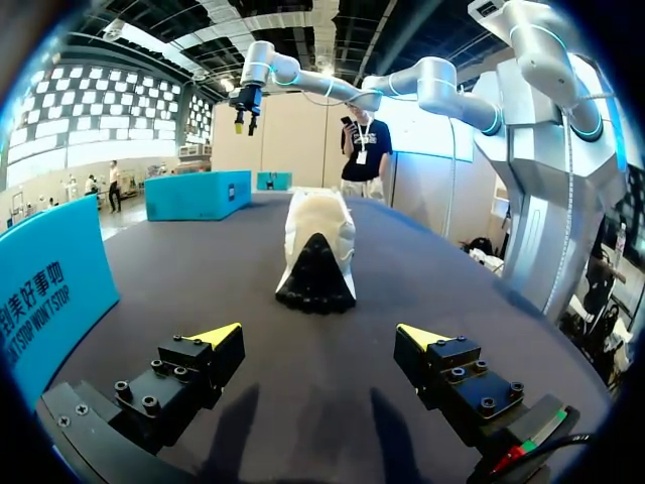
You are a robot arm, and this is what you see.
Question: How far from the camera would you say point (x=263, y=118) is? Round it.
Answer: 2.2 meters.

Question: Find the distance between point (x=356, y=321) and the camera. Round it.
Answer: 0.2 meters.

Question: Could you check which is nearer to the camera, point (x=156, y=155) or point (x=387, y=122)?
Answer: Point (x=387, y=122).

Question: How much further away from here is point (x=352, y=157) than point (x=298, y=360)? Round it.
Answer: 1.6 meters.

